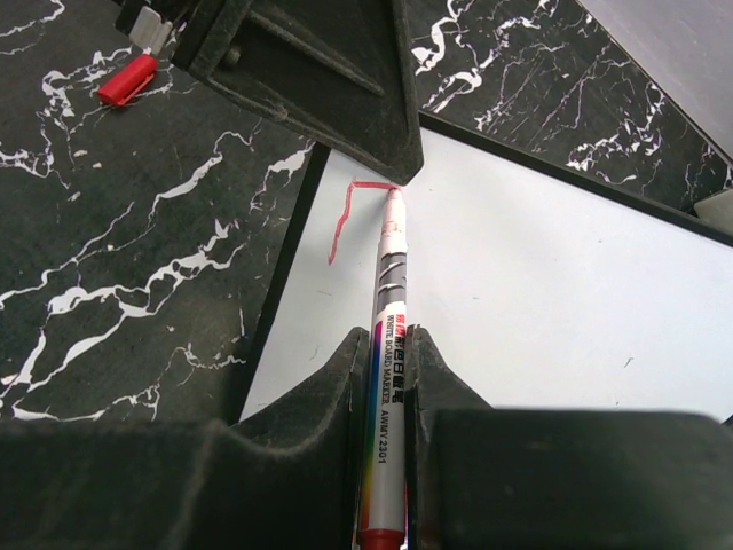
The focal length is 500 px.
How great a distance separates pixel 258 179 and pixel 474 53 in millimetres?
231

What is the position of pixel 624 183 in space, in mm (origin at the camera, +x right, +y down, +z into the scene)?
(248, -88, 455)

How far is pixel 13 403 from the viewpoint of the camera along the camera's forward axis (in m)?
0.283

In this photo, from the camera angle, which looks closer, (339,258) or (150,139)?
(339,258)

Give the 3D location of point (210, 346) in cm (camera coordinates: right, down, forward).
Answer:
(-9.6, 4.4, 31.8)

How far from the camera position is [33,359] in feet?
0.953

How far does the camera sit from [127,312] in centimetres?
30.9

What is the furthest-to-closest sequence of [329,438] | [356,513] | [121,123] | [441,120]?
[121,123] > [441,120] > [356,513] > [329,438]

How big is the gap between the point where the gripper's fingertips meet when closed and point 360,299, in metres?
0.074

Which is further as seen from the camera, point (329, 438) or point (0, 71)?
point (0, 71)

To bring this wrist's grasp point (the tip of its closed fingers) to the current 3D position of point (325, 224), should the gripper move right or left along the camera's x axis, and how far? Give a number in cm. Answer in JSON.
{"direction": "left", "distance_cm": 2.2}

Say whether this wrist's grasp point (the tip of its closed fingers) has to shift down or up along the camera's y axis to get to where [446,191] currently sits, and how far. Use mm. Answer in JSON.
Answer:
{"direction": "up", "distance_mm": 51}

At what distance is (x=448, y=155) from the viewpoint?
0.591ft

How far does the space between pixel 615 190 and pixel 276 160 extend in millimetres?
238

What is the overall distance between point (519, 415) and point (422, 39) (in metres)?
0.442

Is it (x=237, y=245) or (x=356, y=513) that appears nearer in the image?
(x=356, y=513)

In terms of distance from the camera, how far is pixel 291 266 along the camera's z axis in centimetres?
21.2

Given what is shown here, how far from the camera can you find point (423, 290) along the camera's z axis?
0.218m

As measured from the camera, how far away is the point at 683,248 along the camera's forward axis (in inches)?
8.13

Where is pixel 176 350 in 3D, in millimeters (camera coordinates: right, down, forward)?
(-114, 46, 312)

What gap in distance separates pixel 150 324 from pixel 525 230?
0.229 metres

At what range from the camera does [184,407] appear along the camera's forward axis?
306 millimetres

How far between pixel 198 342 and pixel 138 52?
19.9 cm

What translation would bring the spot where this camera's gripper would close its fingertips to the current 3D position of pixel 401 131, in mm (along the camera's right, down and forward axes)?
(5, -67, 17)

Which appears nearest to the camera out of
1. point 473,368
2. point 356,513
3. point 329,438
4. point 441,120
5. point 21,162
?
point 329,438

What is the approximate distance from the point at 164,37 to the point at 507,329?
181mm

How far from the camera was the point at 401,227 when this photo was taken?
0.173m
